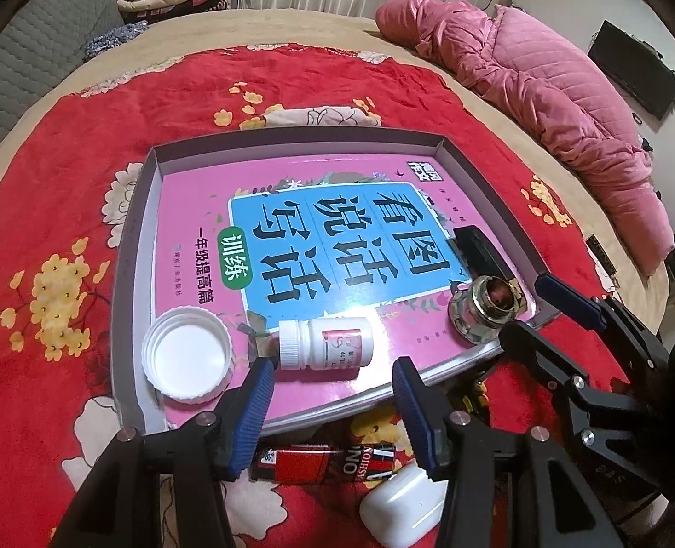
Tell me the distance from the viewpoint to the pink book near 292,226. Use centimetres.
20
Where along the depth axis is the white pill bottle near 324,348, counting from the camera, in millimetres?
130
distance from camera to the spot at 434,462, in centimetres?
6
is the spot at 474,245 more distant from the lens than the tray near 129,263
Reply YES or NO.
YES.
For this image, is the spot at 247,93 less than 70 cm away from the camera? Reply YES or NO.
YES.
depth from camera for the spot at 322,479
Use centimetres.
12
